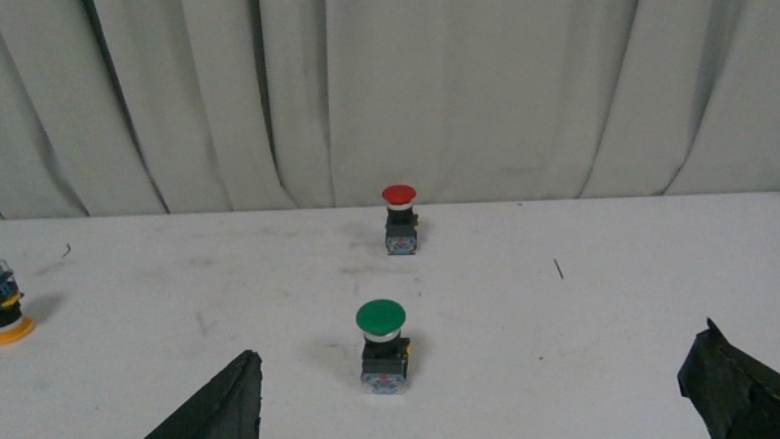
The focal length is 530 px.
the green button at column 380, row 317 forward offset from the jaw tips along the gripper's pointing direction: 24 cm.
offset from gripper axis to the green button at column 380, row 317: Left: 3 cm and down: 19 cm.
